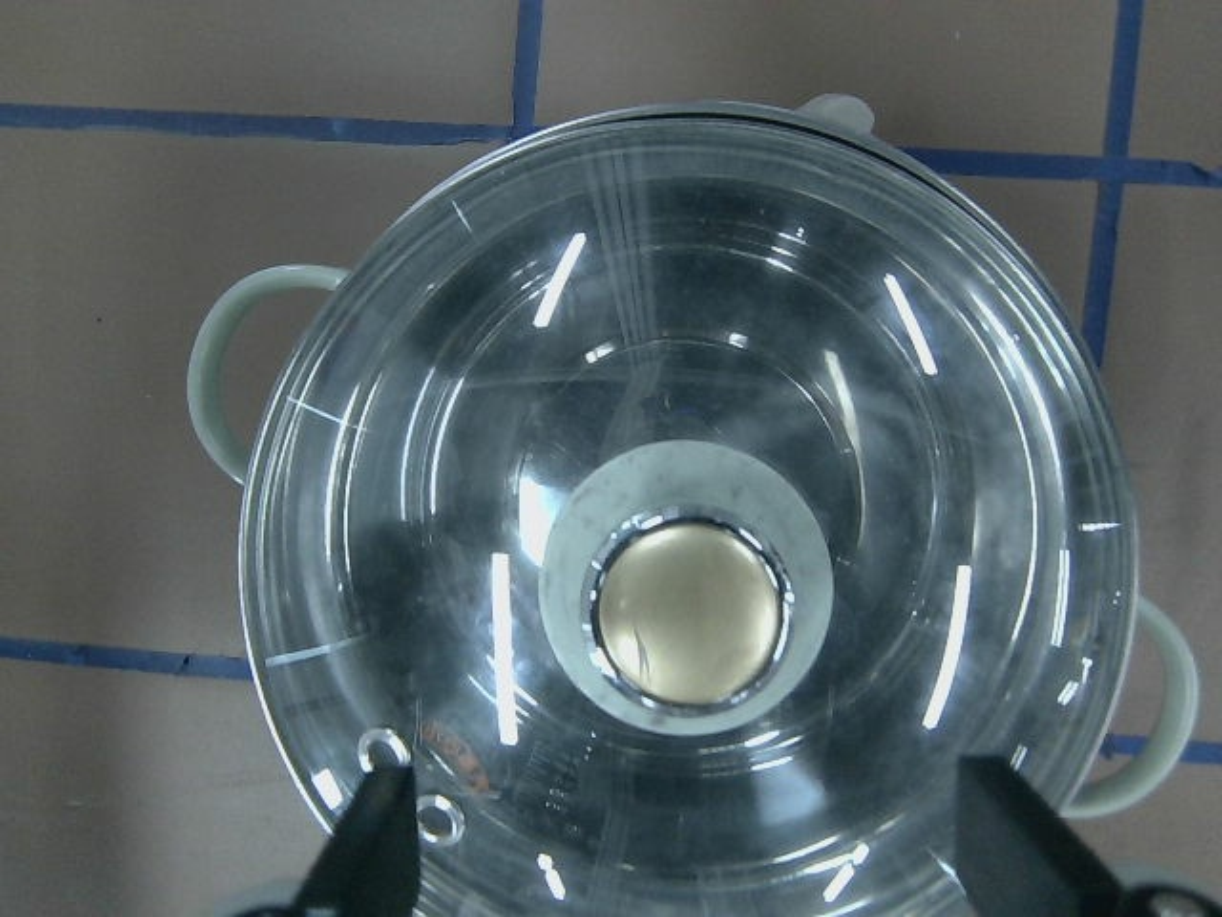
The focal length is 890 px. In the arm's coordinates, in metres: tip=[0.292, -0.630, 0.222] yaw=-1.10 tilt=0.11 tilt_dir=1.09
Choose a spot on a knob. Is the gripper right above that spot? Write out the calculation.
Knob: pixel (686, 608)
Going straight down, the gripper lands at: (679, 727)
Offset right in the image ≈ 0.002 m
Offset up in the image ≈ 0.026 m
Image right, in the arm's axes = (cos(yaw), sin(yaw)) = (cos(-1.10), sin(-1.10)) = (0.454, -0.891)
Image up, in the arm's axes = (-sin(yaw), cos(yaw)) = (0.891, 0.454)
Move = offset right × image right + offset up × image up = 0.002 × (0.454, -0.891) + 0.026 × (0.891, 0.454) = (0.024, 0.010) m
Goal = tip + move = (0.292, -0.630) + (0.024, 0.010) = (0.316, -0.620) m
Length of the move = √(0.024² + 0.010²) = 0.026 m
Lined up (within 0.02 m)? 0.026 ≥ 0.02, so no
